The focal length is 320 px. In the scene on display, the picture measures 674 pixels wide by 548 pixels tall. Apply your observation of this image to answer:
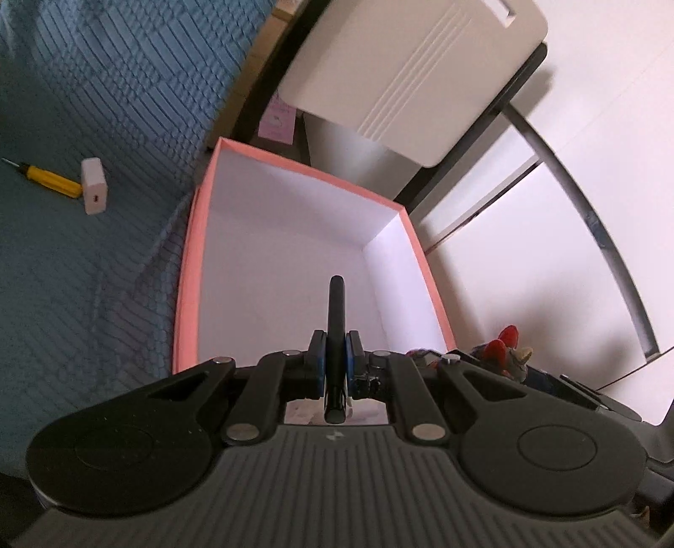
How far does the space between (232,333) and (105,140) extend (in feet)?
0.978

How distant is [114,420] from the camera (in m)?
0.051

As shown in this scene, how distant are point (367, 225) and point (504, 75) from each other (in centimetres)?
33.7

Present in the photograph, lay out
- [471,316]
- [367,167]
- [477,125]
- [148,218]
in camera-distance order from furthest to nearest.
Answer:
[367,167]
[471,316]
[477,125]
[148,218]

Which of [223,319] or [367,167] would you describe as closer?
[223,319]

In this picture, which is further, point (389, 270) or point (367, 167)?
point (367, 167)

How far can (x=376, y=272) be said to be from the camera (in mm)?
531

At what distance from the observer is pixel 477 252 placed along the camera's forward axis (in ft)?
1.644

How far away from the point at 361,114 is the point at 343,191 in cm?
11.5

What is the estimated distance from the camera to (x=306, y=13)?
265mm

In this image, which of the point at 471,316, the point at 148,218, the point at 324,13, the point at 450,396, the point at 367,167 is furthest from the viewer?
the point at 367,167

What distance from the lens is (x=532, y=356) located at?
396mm

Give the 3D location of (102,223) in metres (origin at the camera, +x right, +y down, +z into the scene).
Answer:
(-0.296, -0.049, 0.315)

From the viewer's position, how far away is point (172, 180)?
0.382m

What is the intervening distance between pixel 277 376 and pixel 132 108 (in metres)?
0.371

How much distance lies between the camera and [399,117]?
1.324 ft

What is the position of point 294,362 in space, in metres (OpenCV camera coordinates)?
(-0.013, 0.033, 0.098)

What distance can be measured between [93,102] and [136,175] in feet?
0.408

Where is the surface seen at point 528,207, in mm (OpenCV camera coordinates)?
(306, -86, 426)

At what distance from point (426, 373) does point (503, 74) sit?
46.9cm

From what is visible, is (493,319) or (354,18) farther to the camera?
(493,319)

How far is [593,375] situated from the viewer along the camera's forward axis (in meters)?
0.307

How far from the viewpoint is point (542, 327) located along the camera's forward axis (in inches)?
15.41
